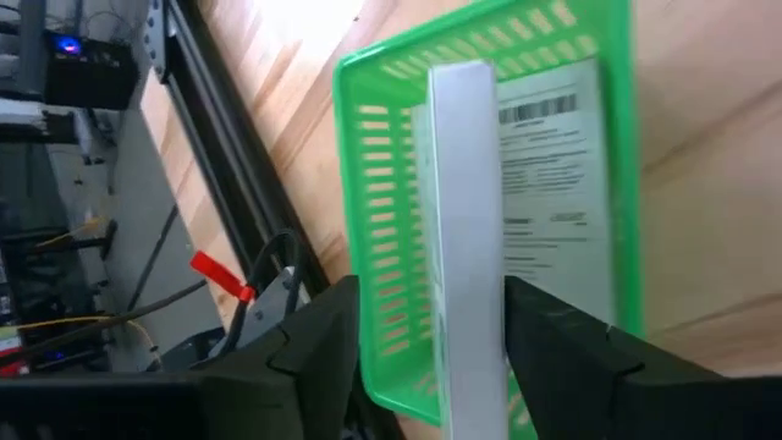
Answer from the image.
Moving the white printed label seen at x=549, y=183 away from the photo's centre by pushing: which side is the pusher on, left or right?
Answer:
Left
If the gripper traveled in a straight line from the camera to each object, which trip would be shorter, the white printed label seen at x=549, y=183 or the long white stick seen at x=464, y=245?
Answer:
The long white stick
